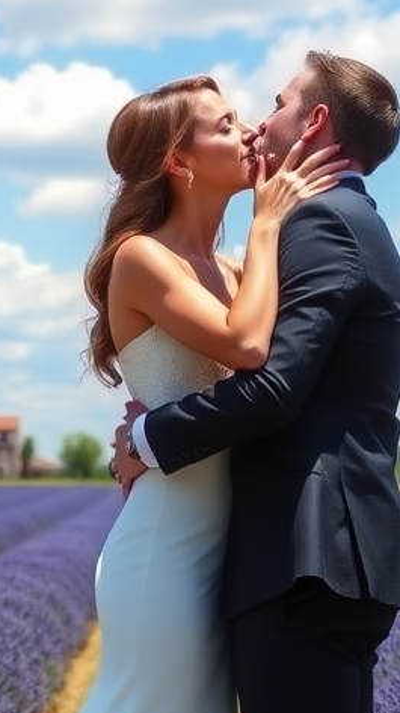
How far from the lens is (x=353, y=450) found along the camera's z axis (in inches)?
103

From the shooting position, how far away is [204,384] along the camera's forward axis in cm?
278

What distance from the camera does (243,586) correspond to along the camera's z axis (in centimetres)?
259

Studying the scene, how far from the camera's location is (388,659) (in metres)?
5.63

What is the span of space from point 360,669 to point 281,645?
0.18 metres

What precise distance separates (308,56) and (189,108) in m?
0.22

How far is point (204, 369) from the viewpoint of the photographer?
278 cm

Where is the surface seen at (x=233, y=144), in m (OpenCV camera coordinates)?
(0.06, -0.37, 2.81)

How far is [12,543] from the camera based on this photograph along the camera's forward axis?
17584mm

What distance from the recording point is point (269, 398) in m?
2.51

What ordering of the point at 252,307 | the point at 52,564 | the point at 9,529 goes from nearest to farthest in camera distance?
the point at 252,307 → the point at 52,564 → the point at 9,529

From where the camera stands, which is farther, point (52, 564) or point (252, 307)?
point (52, 564)

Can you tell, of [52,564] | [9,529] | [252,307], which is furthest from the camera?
[9,529]

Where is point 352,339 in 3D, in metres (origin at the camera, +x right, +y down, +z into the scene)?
(0.25, -0.03, 2.65)

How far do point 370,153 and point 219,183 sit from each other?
0.89 ft

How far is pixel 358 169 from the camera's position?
2.76m

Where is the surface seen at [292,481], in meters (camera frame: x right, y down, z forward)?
(0.15, 0.20, 2.58)

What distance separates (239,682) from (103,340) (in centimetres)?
71

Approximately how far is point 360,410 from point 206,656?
0.51 m

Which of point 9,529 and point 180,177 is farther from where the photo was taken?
point 9,529

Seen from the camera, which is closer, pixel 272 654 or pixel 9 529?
pixel 272 654

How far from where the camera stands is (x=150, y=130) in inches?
110

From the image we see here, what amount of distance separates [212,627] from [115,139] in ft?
2.89
